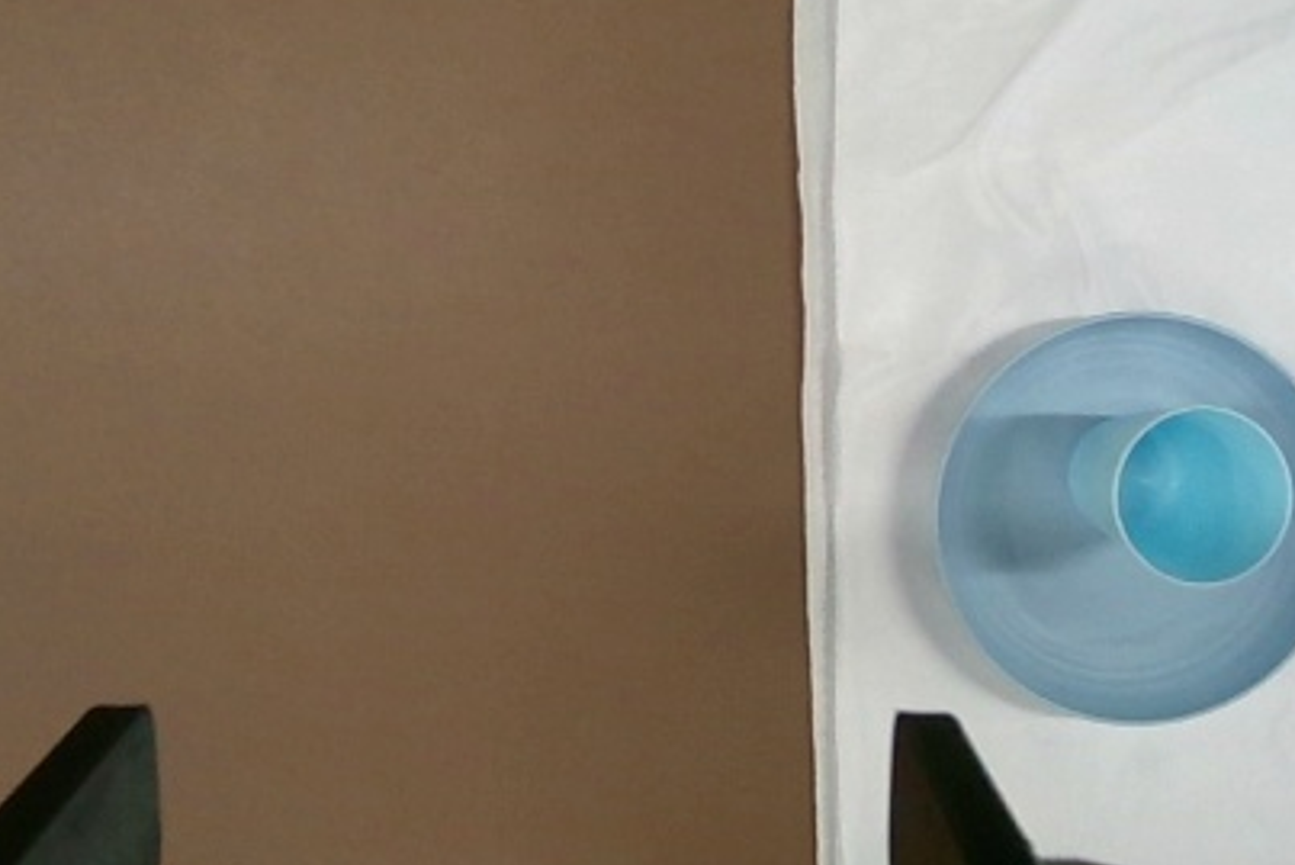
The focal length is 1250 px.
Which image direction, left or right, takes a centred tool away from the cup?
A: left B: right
A
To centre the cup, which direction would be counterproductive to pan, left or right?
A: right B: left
B
